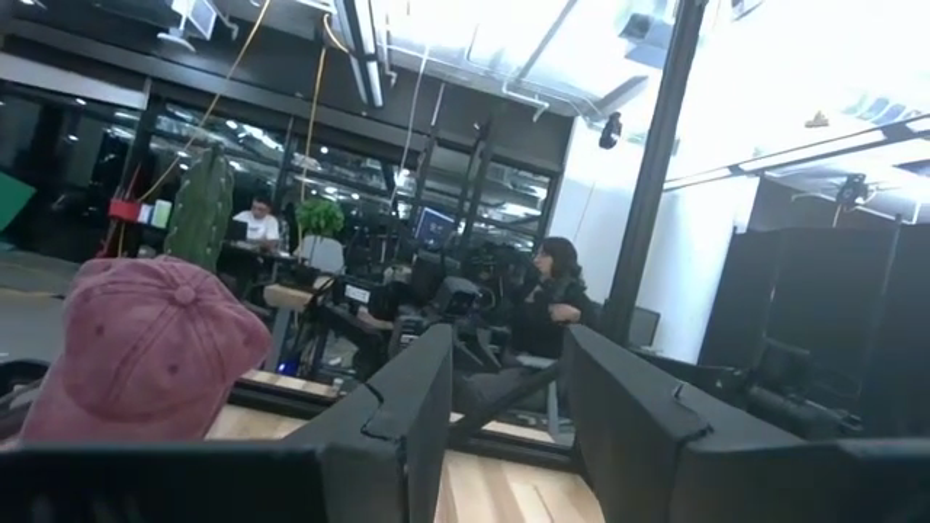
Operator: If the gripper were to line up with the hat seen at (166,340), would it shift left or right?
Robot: left
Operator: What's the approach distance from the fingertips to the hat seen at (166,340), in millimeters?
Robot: 268
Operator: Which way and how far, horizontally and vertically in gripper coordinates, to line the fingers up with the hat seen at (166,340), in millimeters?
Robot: 278 left and 147 down
